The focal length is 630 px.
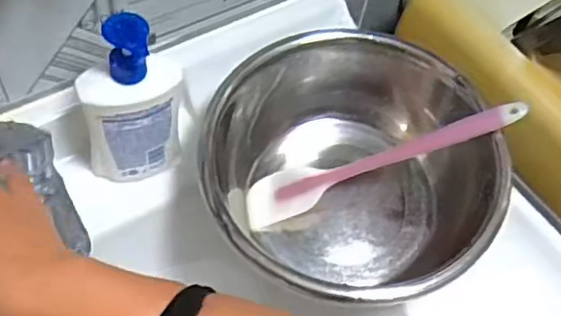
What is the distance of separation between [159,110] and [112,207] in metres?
0.13

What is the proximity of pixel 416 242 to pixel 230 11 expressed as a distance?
0.31m

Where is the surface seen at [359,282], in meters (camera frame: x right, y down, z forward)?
(0.076, 0.120, 0.601)

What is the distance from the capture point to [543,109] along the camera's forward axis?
0.65 metres

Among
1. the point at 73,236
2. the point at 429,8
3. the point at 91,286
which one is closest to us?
the point at 91,286

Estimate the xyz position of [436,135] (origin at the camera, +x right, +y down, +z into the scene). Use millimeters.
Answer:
(144, -20, 581)

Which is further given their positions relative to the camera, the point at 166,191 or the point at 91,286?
the point at 166,191

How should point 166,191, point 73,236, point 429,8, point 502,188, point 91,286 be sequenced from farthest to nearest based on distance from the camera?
point 429,8, point 166,191, point 502,188, point 73,236, point 91,286

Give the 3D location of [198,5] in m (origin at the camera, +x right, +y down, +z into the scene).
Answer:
(-0.083, -0.155, 0.633)

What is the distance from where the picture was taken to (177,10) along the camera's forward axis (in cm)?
62.2

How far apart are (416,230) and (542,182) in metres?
0.16

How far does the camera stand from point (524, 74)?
65.9 centimetres

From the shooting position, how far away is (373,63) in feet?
1.77

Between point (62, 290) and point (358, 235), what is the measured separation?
33.7 centimetres

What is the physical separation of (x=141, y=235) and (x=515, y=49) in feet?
1.42

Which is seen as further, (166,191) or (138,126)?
(166,191)

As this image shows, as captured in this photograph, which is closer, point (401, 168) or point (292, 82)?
point (292, 82)

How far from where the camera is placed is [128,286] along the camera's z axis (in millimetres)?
370

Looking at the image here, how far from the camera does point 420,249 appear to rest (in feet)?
2.03

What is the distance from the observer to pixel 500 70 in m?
0.67

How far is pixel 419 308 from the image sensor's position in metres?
0.59

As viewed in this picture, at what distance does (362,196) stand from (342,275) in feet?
0.29

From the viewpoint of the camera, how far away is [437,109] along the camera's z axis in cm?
56.4
